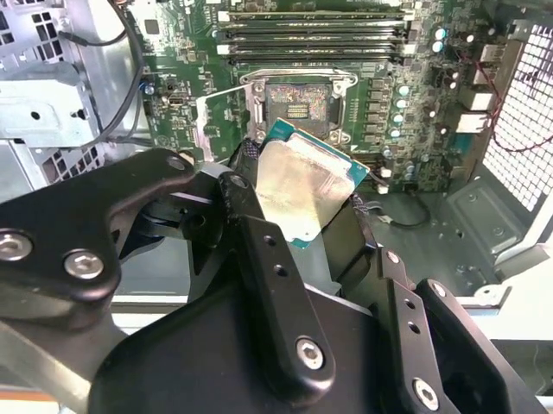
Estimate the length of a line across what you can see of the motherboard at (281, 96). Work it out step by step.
True size ≈ 30.0 cm
Edge pixels: (143, 96), (492, 96)
Size in the image = 492 − 143 = 349 px
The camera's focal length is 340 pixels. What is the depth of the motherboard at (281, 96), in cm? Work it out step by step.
Depth = focal length × true size / size in the image = 340 × 30.0 / 349 = 29.2 cm
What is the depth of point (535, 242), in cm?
23.0
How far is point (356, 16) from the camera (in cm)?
26.7
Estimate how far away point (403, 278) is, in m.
0.110
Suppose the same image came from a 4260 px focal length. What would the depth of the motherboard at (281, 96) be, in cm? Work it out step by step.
Depth = focal length × true size / size in the image = 4260 × 30.0 / 349 = 366.2 cm
